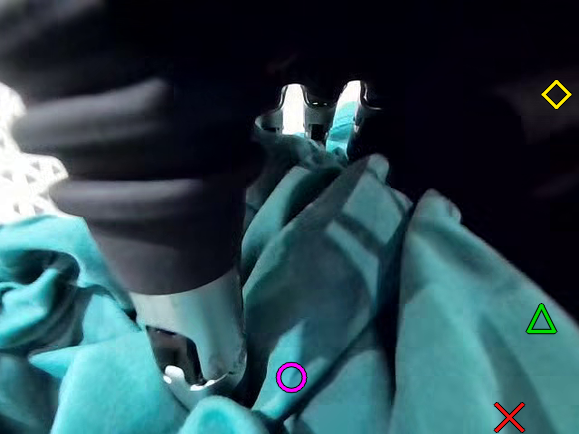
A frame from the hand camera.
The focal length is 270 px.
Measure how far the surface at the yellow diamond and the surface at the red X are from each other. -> about 8 centimetres
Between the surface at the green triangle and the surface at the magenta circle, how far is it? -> about 7 centimetres
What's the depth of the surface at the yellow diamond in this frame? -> about 7 centimetres
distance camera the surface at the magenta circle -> about 7 centimetres
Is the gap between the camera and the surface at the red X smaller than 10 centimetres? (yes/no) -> yes
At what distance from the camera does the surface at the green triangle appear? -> about 7 centimetres
